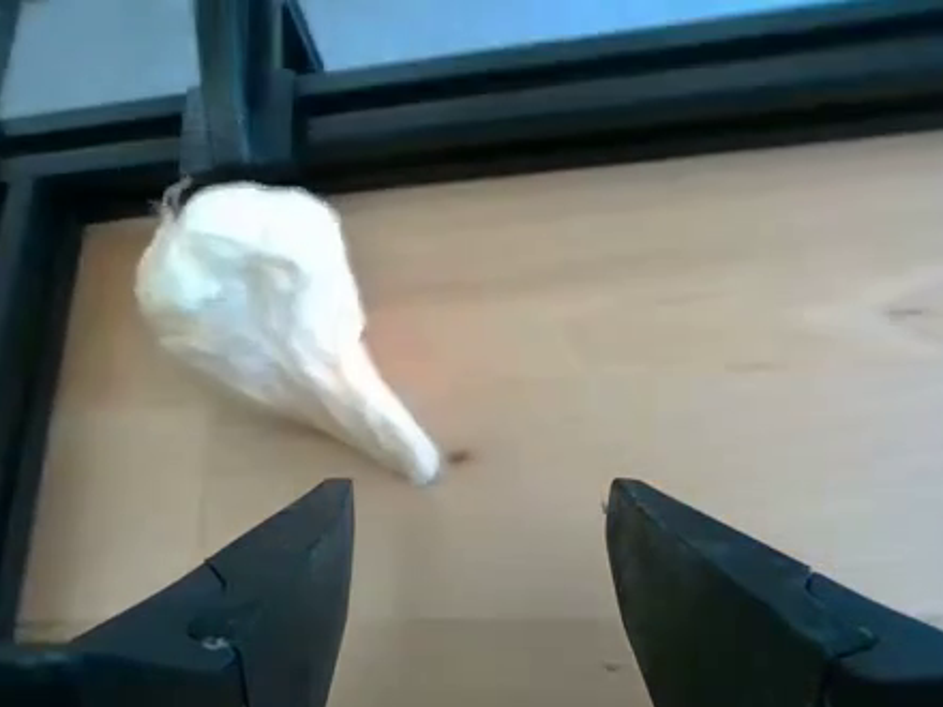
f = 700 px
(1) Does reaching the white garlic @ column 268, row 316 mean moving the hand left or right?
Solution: To reach the white garlic @ column 268, row 316, the hand has to go left.
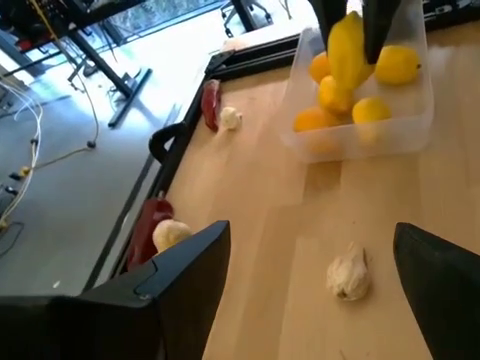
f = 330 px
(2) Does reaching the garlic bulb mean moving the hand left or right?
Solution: To reach the garlic bulb, the hand has to go right.
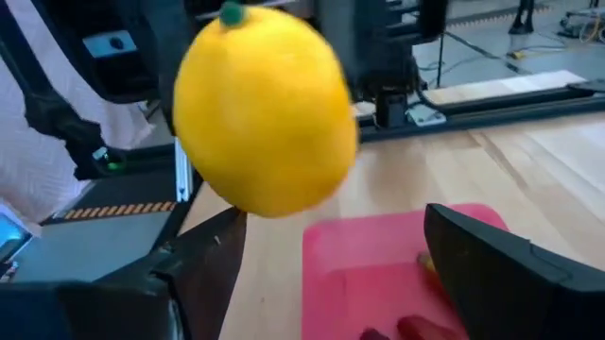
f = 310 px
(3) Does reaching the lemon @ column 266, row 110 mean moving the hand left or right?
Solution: To reach the lemon @ column 266, row 110, the hand has to go left.
